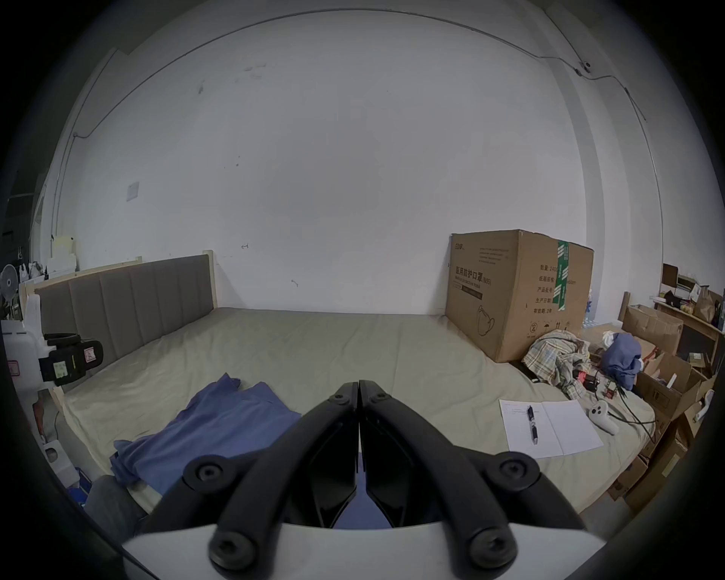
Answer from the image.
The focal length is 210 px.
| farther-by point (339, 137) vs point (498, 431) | 27 in |
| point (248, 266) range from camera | 48 in |
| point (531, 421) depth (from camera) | 14 in |
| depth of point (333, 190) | 44 in |
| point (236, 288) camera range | 49 in |
